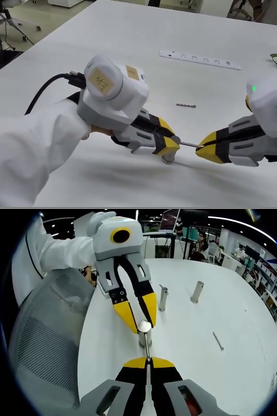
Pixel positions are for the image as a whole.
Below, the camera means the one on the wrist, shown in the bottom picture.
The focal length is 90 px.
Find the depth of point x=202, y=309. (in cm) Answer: roughly 22 cm
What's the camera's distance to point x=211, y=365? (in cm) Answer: roughly 13 cm
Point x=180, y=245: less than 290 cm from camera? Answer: yes
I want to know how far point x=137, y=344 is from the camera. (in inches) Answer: roughly 7 in
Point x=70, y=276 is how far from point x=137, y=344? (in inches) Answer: roughly 12 in
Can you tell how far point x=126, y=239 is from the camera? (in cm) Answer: roughly 10 cm
